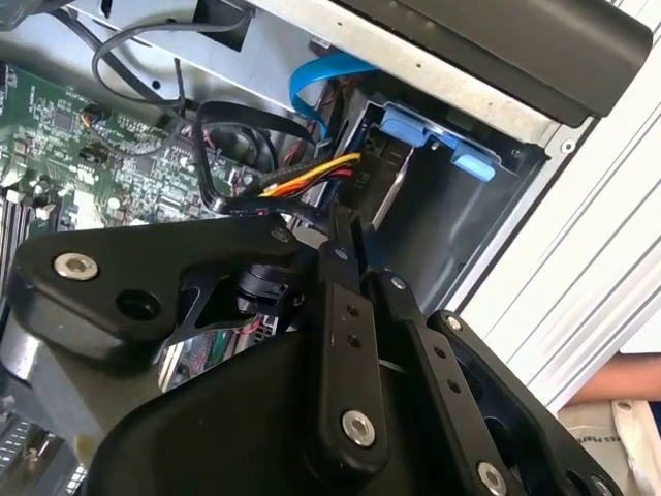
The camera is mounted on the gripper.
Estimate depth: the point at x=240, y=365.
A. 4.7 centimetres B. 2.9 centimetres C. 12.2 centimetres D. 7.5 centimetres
D
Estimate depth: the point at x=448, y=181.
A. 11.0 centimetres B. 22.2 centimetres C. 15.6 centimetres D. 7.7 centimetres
B
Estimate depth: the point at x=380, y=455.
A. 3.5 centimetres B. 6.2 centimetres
B
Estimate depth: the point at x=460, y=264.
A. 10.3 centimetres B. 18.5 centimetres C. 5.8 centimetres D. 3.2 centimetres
B
